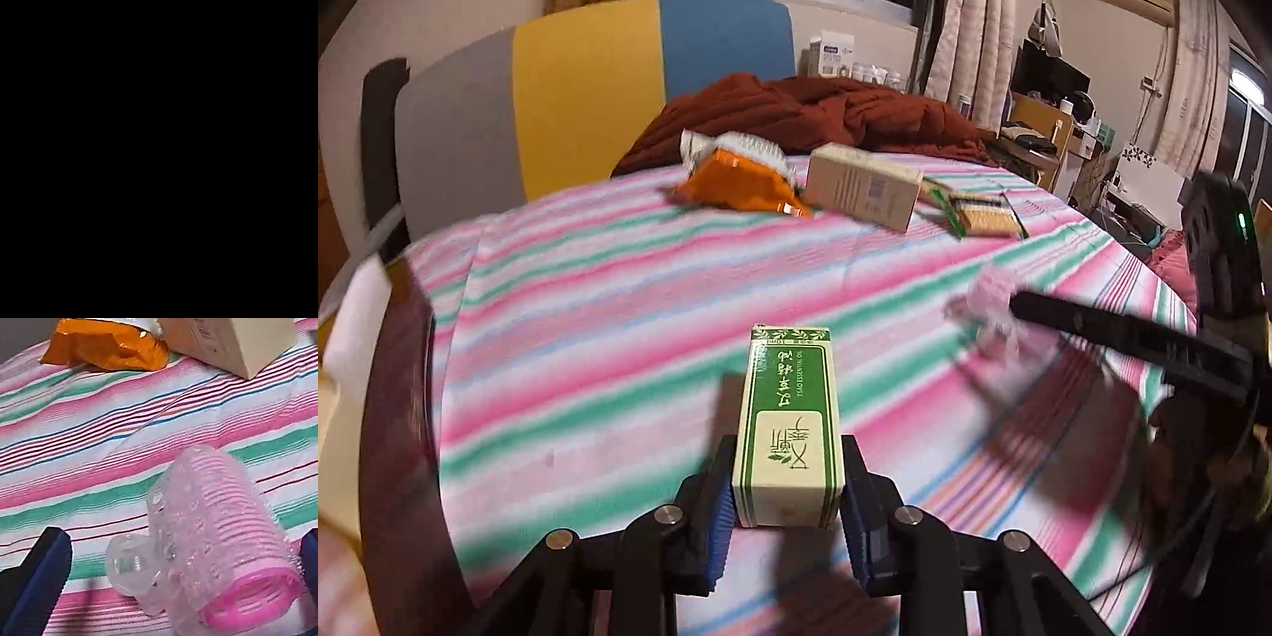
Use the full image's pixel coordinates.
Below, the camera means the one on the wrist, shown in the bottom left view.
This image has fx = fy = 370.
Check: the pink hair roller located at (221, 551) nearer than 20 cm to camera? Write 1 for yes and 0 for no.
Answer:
1
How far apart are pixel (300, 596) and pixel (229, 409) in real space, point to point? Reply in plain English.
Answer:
Pixel (300, 596) and pixel (229, 409) are 12.5 cm apart.
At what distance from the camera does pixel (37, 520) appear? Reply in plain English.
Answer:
Pixel (37, 520) sits 21.0 cm from the camera.
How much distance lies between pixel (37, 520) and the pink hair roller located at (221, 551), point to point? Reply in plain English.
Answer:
Taking depth into account, pixel (37, 520) and the pink hair roller located at (221, 551) are 13.4 cm apart.
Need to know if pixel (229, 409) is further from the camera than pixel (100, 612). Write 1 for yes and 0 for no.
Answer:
1
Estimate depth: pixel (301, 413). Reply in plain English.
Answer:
The distance between the lens and pixel (301, 413) is 18.6 cm.
